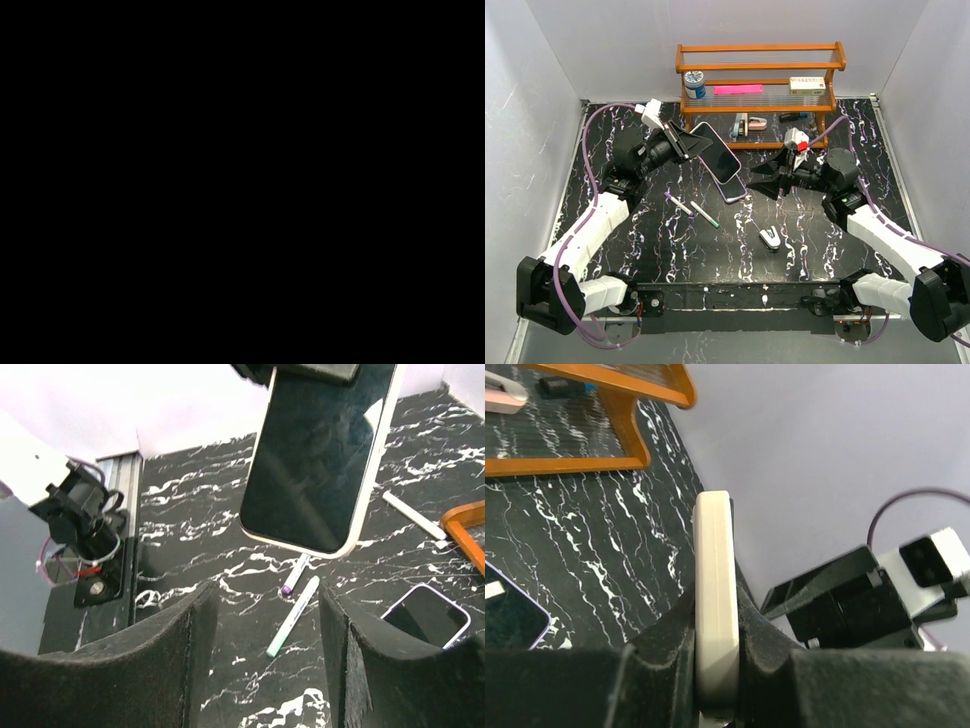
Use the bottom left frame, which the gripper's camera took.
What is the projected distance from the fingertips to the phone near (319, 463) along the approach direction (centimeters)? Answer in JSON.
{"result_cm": 7}
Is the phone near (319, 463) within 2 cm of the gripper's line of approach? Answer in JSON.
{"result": false}
